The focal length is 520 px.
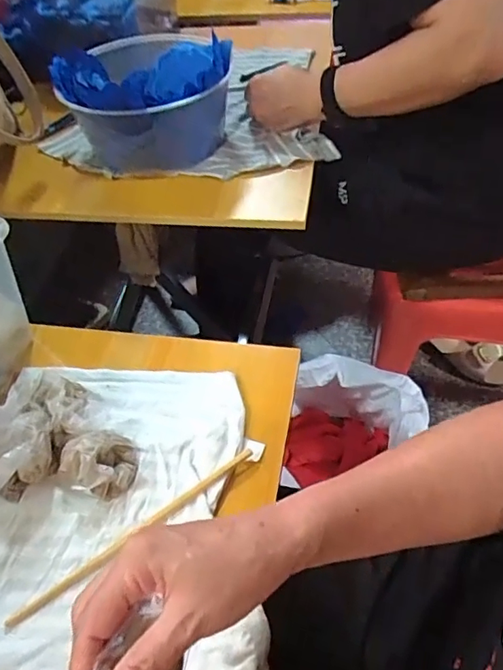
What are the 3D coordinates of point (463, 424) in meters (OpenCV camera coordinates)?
(0.149, 0.063, 0.362)

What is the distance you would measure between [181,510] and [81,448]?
0.102m

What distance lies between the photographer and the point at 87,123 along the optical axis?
2.085 ft

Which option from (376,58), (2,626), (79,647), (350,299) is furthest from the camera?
(350,299)

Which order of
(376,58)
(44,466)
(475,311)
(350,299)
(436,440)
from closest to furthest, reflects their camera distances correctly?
(436,440) → (44,466) → (376,58) → (475,311) → (350,299)

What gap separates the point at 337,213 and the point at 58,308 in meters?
0.750

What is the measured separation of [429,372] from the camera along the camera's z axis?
1.088m

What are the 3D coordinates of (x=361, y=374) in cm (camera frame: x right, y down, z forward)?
(17.9, 6.4, 83.6)

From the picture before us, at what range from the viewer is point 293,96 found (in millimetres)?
652

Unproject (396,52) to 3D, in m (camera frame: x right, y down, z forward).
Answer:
(0.156, -0.304, 0.557)

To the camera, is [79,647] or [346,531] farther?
[346,531]

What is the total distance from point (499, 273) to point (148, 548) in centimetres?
71.4

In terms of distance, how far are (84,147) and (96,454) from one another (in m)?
0.486

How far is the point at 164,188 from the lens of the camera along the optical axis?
682 mm

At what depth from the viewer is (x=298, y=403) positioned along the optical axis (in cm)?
94.5

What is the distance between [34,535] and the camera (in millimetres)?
434

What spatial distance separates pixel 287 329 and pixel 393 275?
0.480m

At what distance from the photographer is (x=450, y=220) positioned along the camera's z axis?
30.62 inches

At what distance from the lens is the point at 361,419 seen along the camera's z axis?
3.282 ft

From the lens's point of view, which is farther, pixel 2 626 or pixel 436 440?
pixel 2 626

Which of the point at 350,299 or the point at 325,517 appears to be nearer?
the point at 325,517

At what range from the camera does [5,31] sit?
0.893 metres

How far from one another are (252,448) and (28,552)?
0.668ft
